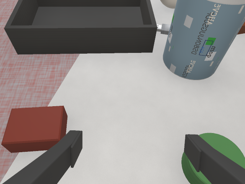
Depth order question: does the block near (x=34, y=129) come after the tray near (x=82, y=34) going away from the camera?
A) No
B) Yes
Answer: A
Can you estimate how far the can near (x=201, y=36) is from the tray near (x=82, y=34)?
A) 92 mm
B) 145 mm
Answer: B
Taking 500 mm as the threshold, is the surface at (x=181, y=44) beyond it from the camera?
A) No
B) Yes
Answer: A
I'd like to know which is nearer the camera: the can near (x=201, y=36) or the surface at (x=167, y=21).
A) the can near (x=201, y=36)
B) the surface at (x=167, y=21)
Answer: A
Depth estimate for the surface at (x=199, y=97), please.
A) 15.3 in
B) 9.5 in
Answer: B
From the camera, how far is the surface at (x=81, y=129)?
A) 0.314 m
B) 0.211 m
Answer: B
